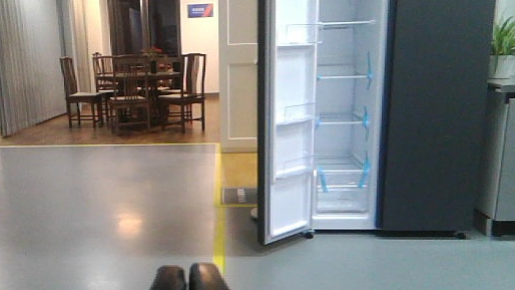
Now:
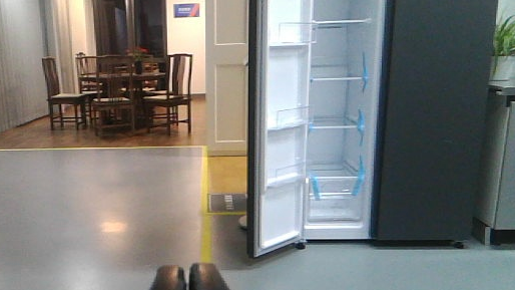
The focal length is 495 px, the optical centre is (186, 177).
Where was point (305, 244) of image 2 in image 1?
[313, 234]
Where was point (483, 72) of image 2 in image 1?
[482, 71]
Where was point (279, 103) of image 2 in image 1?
[286, 100]
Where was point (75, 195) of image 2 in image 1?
[93, 188]
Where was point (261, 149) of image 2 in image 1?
[270, 143]
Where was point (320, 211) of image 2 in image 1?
[327, 202]
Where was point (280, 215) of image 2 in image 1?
[288, 205]
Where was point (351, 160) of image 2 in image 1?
[357, 154]
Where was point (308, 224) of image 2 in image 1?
[316, 214]
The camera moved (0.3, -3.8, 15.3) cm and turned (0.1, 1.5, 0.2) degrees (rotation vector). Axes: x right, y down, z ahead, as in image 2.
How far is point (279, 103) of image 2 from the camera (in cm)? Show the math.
Same point in image 1: (286, 100)
Lens distortion: small
Without the rotation = (286, 100) rotated by (-0.1, -1.5, -0.2) degrees = (272, 101)
Shift in x = 272 - 279 = -7 px, too small to triangulate
Depth ~ 228.4 cm
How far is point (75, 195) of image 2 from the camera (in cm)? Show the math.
Same point in image 1: (93, 188)
Lens distortion: small
Without the rotation = (93, 188) rotated by (-0.1, -1.5, -0.2) degrees = (80, 189)
Shift in y = 189 - 195 = -6 px, too small to triangulate
Depth ~ 376.5 cm
